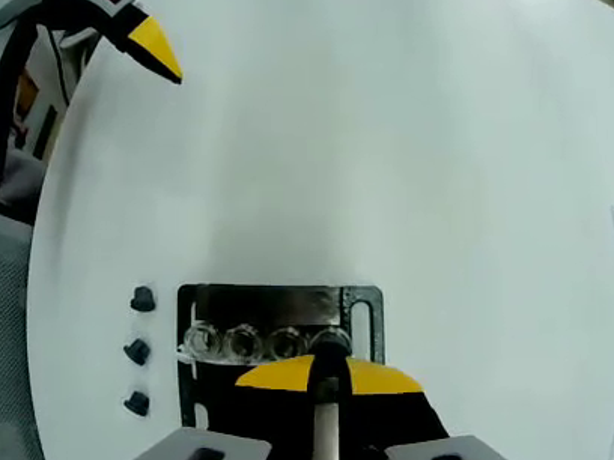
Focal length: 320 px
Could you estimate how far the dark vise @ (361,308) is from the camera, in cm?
20.4cm

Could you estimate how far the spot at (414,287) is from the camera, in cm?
20.8cm

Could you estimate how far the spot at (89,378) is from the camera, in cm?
19.9cm

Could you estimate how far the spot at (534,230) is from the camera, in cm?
21.2cm

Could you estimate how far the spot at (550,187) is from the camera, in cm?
21.9cm

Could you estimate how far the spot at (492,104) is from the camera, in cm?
24.1cm

